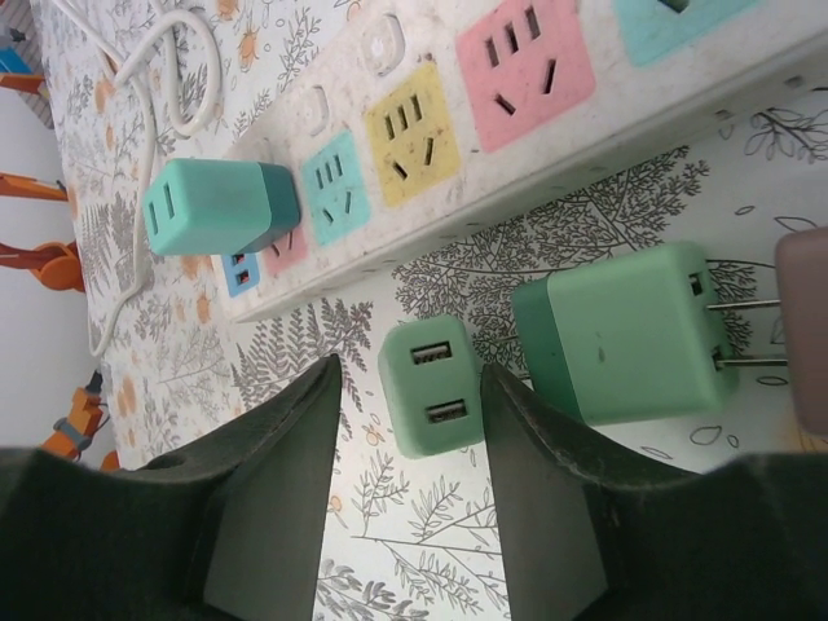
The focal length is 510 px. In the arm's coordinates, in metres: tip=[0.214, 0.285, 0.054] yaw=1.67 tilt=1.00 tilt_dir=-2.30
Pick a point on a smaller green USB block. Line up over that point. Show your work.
Smaller green USB block: at (434, 386)
Where the gripper would land: (423, 370)
Error right in the picture ≈ 0.002 m
Error up in the picture ≈ -0.005 m
Picture right, in the arm's axes = (cos(yaw), sin(yaw)) = (cos(1.67), sin(1.67)) = (-0.099, 0.995)
Picture up, in the arm's axes = (-sin(yaw), cos(yaw)) = (-0.995, -0.099)
Move = error right × picture right + error up × picture up = 0.002 × (-0.099, 0.995) + (-0.005) × (-0.995, -0.099) = (0.005, 0.002) m
Goal = tip + move = (0.214, 0.285) + (0.005, 0.002) = (0.219, 0.287) m
Distance to move = √(0.005² + 0.002²) = 0.005 m
Lined up to begin with (within 0.02 m)? 0.005 < 0.02, so yes
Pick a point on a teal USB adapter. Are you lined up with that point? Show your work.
Teal USB adapter: at (214, 208)
Where the gripper would land: (423, 370)
Error right in the picture ≈ -0.074 m
Error up in the picture ≈ 0.048 m
Picture right, in the arm's axes = (cos(yaw), sin(yaw)) = (cos(1.67), sin(1.67)) = (-0.099, 0.995)
Picture up, in the arm's axes = (-sin(yaw), cos(yaw)) = (-0.995, -0.099)
Move = error right × picture right + error up × picture up = -0.074 × (-0.099, 0.995) + 0.048 × (-0.995, -0.099) = (-0.040, -0.078) m
Goal = tip + move = (0.214, 0.285) + (-0.040, -0.078) = (0.174, 0.207) m
Distance to move = √((-0.040)² + (-0.078)²) = 0.088 m
Lined up (within 0.02 m)? 0.088 ≥ 0.02, so no
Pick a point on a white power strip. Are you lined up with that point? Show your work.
White power strip: at (608, 130)
Where the gripper would land: (423, 370)
Error right in the picture ≈ 0.048 m
Error up in the picture ≈ 0.065 m
Picture right, in the arm's axes = (cos(yaw), sin(yaw)) = (cos(1.67), sin(1.67)) = (-0.099, 0.995)
Picture up, in the arm's axes = (-sin(yaw), cos(yaw)) = (-0.995, -0.099)
Move = error right × picture right + error up × picture up = 0.048 × (-0.099, 0.995) + 0.065 × (-0.995, -0.099) = (-0.069, 0.041) m
Goal = tip + move = (0.214, 0.285) + (-0.069, 0.041) = (0.145, 0.326) m
Distance to move = √((-0.069)² + 0.041²) = 0.080 m
Lined up (within 0.02 m)? 0.080 ≥ 0.02, so no
